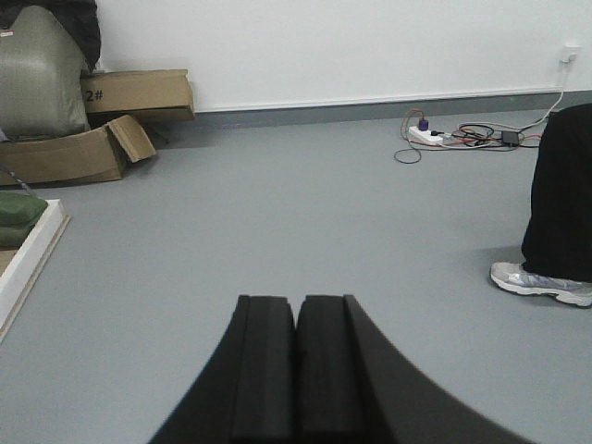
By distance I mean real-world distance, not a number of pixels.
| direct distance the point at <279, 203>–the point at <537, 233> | 0.97 meters |
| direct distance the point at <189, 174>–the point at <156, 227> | 0.45 meters |
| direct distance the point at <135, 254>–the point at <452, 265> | 1.11 meters |
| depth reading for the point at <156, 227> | 1.80 meters |
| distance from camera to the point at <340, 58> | 2.50 meters |
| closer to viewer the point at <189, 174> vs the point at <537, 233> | The point at <537, 233> |
